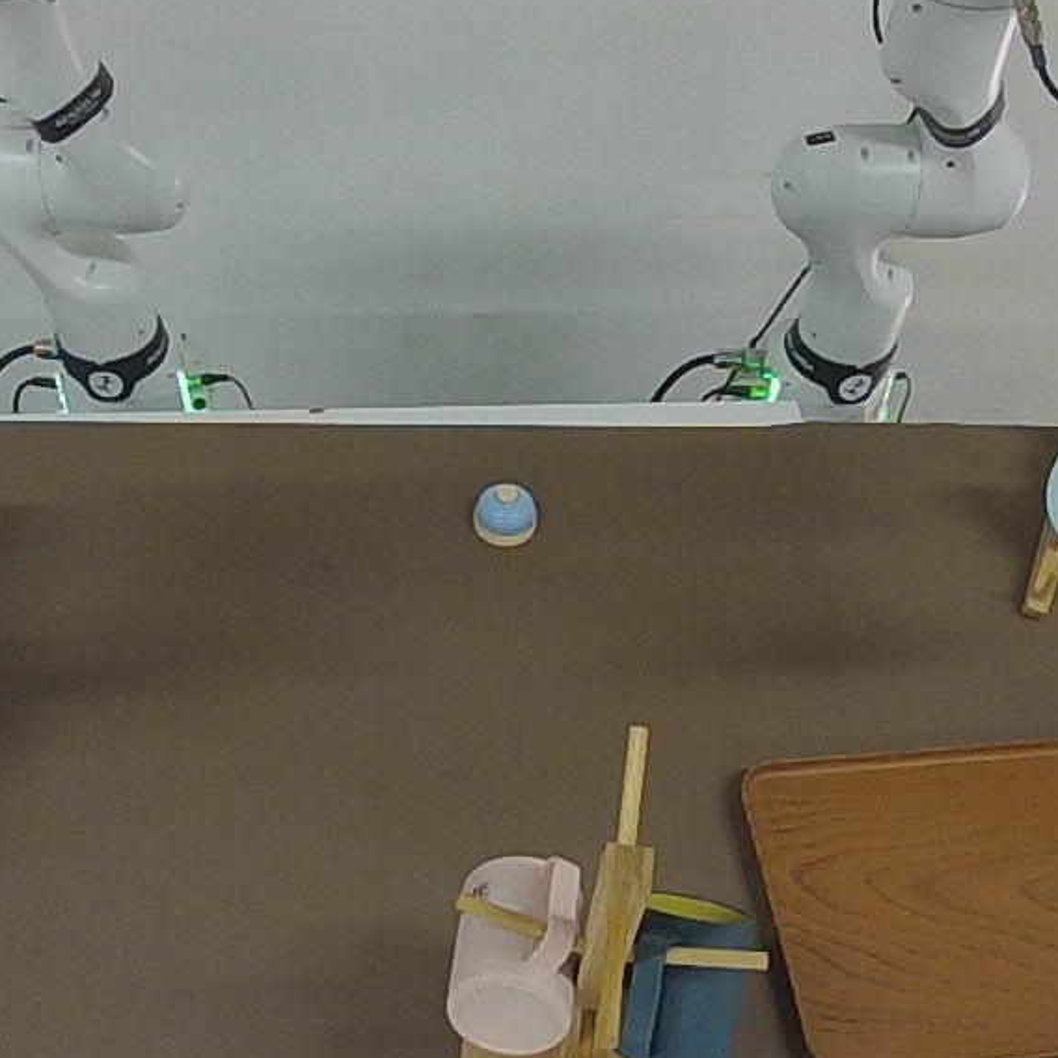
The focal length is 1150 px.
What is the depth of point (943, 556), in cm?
114.5
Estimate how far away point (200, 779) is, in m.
0.989
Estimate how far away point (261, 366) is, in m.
1.953
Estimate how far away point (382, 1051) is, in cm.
85.8
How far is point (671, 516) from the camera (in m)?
1.173
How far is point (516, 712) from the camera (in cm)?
103.4
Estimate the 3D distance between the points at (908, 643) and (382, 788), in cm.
51.1
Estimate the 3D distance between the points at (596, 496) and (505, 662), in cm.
23.2
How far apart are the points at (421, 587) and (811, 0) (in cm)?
100.1
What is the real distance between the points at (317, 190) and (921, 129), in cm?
90.1
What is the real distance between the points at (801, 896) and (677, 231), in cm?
119.7
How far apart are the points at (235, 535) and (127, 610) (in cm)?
13.1
